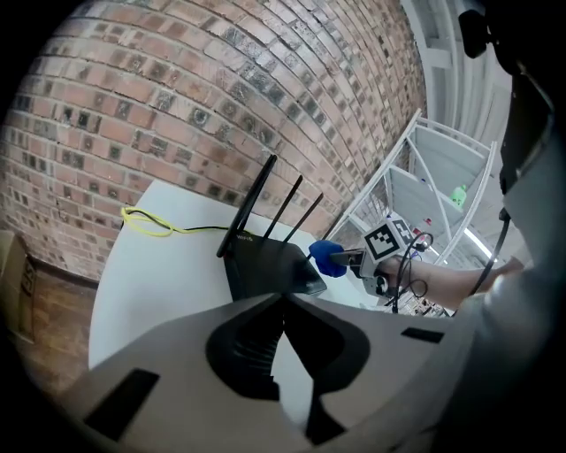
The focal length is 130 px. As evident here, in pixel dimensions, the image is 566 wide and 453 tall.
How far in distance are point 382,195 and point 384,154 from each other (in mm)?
468

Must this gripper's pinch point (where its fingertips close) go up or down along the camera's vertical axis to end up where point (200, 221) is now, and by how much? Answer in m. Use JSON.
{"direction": "up", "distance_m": 0.064}

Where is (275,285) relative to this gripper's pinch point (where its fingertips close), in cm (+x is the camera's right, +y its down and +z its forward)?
(-2.3, 6.0, 13.0)

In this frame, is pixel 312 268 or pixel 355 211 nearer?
pixel 312 268

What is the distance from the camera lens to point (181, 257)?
206mm

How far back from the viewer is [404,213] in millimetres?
1163

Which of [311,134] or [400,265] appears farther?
[311,134]

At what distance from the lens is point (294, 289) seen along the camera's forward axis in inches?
10.27

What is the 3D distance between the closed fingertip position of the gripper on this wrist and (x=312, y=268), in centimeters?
29.9

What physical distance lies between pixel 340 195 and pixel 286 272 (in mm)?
647

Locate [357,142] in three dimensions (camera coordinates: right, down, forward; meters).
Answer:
(0.380, -0.425, 0.568)

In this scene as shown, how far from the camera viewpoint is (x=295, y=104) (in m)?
0.353

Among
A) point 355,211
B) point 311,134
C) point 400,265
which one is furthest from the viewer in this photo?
point 355,211

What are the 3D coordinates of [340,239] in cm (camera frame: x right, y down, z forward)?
(52.3, 12.6, 117.6)

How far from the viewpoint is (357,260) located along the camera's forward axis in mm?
267

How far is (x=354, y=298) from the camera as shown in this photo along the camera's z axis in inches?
19.81

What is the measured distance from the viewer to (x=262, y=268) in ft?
0.837

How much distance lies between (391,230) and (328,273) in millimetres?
208

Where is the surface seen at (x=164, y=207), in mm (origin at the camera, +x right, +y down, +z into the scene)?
(-288, -44, 257)

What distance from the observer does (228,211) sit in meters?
0.439

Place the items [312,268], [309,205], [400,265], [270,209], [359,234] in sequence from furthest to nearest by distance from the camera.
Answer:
[359,234] → [309,205] → [270,209] → [312,268] → [400,265]

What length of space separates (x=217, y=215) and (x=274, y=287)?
280 mm

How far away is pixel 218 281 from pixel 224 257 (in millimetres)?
59

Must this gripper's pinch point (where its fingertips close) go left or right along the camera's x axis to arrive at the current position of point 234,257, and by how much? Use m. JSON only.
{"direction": "left", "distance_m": 0.097}

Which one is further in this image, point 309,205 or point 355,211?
point 355,211

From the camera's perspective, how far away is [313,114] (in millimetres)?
397

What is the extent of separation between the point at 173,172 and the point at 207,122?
176mm
